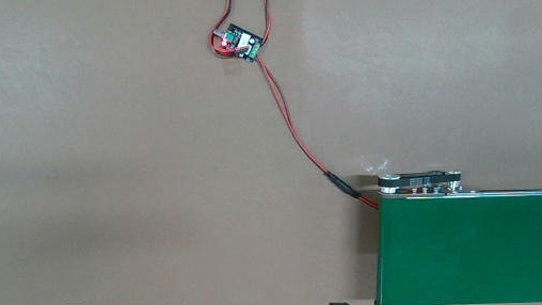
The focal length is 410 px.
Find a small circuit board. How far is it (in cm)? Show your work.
Location: (239, 38)
Opposite edges: (223, 34), (258, 51)
Size in the image = √((258 − 223)² + (51 − 34)²) = 39 px
Actual size ≈ 5.1 cm
Depth = focal length × actual size ÷ size in the image = 410 × 5.1 ÷ 39 = 53.6 cm
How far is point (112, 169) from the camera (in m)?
0.585
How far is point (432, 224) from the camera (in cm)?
53.5
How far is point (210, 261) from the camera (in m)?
0.606
